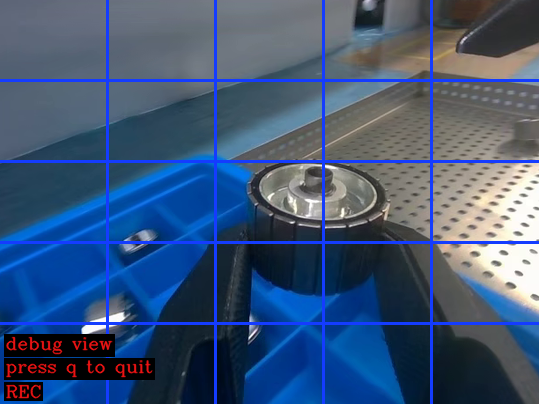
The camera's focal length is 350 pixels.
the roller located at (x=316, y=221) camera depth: 76 millimetres
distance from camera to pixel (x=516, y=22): 169 millimetres
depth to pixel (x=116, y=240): 260 millimetres
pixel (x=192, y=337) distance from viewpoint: 58 millimetres
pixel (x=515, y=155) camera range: 384 millimetres
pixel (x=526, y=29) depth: 172 millimetres
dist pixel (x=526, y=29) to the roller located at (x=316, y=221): 179 millimetres
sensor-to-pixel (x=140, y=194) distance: 275 millimetres
